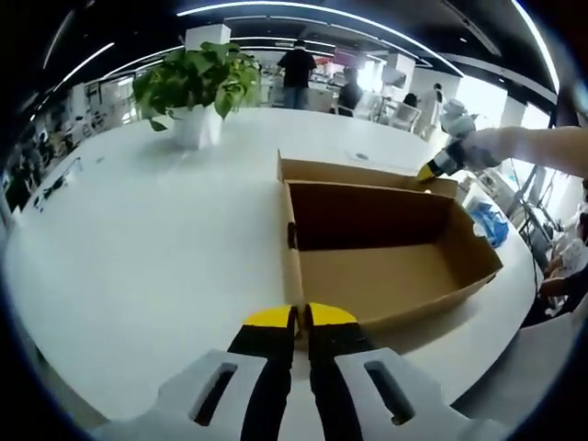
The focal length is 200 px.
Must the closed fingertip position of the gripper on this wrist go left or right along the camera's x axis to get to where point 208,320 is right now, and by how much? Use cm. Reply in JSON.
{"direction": "left", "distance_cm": 9.6}

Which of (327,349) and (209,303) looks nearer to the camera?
(327,349)

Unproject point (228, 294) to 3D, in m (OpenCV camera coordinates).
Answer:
(-0.081, 0.085, 0.195)

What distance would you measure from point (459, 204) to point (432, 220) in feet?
0.200

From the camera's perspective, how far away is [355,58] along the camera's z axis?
2.292 meters

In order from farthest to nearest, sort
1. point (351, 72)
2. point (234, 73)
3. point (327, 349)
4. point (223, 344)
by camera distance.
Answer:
point (351, 72)
point (234, 73)
point (223, 344)
point (327, 349)

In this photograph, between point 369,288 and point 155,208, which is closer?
point 369,288

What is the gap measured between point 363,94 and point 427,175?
2.511m

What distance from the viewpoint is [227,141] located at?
508 millimetres

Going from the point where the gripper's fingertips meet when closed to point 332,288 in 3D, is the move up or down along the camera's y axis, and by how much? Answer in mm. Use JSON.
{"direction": "down", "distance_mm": 29}

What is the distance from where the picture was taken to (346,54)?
2.252m

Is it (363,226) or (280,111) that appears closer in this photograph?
(363,226)

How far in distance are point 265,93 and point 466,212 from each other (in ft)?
10.670

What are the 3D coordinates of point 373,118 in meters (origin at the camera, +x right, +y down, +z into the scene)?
(1.143, -1.571, 2.624)

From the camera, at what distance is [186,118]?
0.379 m

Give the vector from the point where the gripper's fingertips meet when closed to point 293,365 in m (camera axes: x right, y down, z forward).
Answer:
(-0.005, 0.091, 0.024)

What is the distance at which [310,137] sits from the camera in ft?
1.949

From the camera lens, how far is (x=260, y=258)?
0.238m

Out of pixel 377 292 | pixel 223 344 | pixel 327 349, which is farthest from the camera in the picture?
pixel 377 292

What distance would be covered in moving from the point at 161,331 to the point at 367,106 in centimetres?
302.7

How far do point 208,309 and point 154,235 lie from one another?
0.495 ft

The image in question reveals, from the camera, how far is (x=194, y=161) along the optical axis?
1.320 ft

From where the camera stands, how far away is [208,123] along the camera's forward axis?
0.424 m

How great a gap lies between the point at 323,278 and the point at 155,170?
17.48 inches

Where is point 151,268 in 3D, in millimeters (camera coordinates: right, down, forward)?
(-198, 66, 193)

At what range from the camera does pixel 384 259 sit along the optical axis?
255mm

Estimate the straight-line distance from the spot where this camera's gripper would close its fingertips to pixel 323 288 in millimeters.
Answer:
94
